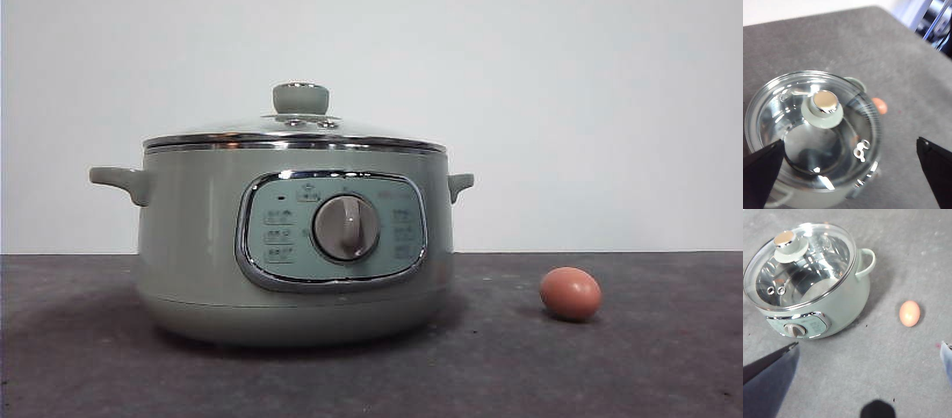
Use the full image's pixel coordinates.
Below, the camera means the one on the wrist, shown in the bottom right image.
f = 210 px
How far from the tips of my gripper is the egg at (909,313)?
Close to 290 millimeters.
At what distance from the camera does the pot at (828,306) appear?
Roughly 372 millimeters from the viewpoint.
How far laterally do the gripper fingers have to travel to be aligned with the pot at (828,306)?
Looks like 84 millimeters to the left.
